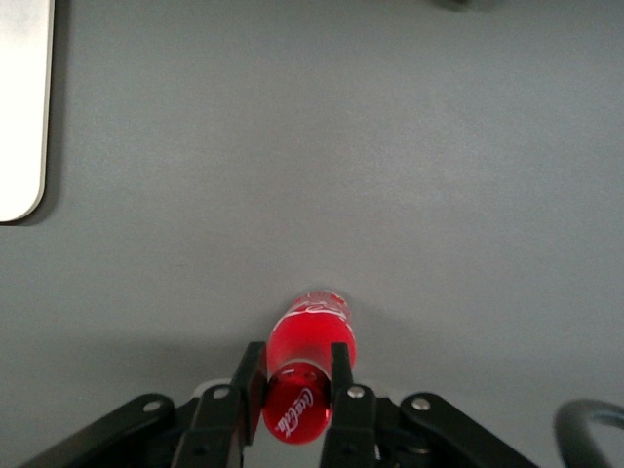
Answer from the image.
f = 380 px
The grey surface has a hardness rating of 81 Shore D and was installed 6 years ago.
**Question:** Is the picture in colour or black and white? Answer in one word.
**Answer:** Colour

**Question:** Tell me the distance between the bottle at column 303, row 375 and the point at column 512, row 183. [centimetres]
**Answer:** 27.0 centimeters.

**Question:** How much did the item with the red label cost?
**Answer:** The photo can't tell.

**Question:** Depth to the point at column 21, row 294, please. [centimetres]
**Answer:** 33.7 centimeters.

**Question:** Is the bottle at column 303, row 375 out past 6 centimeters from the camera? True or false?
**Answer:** True.

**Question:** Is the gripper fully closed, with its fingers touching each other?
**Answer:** No, its fingers are apart, with an object between them.

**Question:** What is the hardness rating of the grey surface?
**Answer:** 81 Shore D

